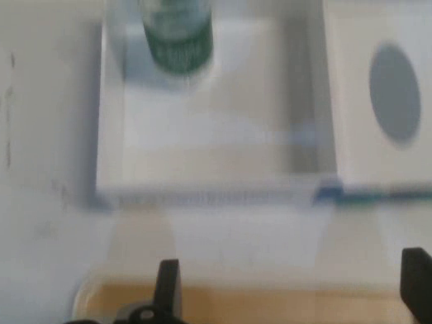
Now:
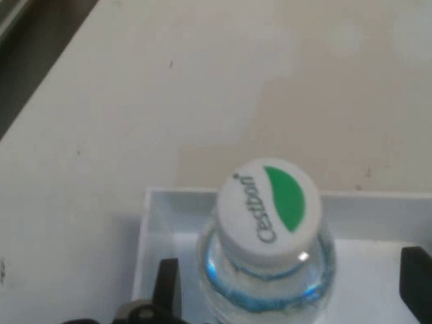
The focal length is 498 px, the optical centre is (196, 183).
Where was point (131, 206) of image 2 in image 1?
[89, 18]
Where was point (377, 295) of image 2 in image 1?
[249, 60]
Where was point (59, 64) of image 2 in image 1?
out of view
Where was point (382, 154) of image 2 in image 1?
out of view
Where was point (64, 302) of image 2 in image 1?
[50, 79]
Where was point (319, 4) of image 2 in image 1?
out of view
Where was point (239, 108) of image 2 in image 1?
out of view
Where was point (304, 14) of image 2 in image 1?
out of view
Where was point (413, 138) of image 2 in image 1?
out of view
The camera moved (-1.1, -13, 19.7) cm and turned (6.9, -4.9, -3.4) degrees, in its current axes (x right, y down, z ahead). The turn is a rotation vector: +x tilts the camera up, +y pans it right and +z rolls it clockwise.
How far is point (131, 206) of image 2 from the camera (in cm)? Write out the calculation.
Same point in image 1: (89, 18)
Lens distortion: small
Without the rotation = (89, 18) rotated by (-6.9, 4.9, 3.4) degrees = (143, 80)
Disparity in y = 80 - 206 = -126 px
Pixels from centre = 80 - 183 = -103 px
Depth = (focal length × move down - pixels from centre × move ahead) / disparity = (498 × (-13) - (-103) × 19.7) / (-126) = (-6474 - (-2029.1)) / (-126) = -4444.9 / (-126) = 35.3 cm
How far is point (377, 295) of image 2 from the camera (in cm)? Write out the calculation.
Same point in image 1: (249, 60)
Lens distortion: small
Without the rotation = (249, 60) rotated by (-6.9, 4.9, 3.4) degrees = (296, 125)
Disparity in y = 125 - 295 = -170 px
Pixels from centre = 125 - 183 = -58 px
Depth = (focal length × move down - pixels from centre × move ahead) / disparity = (498 × (-13) - (-58) × 19.7) / (-170) = (-6474 - (-1142.6)) / (-170) = -5331.4 / (-170) = 31.4 cm
